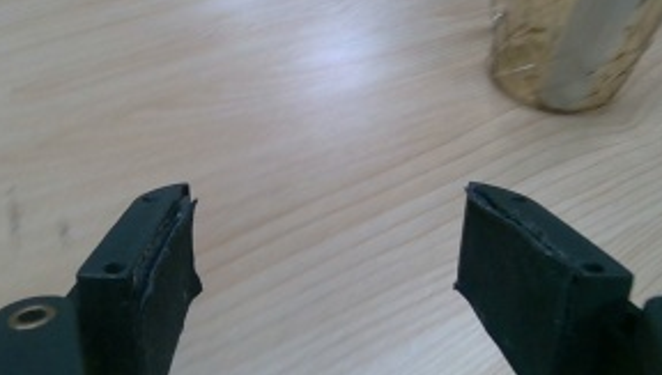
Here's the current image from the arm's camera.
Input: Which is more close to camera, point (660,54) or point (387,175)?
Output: Point (387,175)
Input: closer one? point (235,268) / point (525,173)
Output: Point (235,268)
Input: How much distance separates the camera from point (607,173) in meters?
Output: 0.257 m
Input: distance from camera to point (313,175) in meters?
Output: 0.243 m
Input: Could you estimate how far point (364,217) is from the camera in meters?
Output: 0.229 m
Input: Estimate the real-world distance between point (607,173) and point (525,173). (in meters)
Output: 0.040 m
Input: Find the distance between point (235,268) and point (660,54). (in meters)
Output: 0.293 m
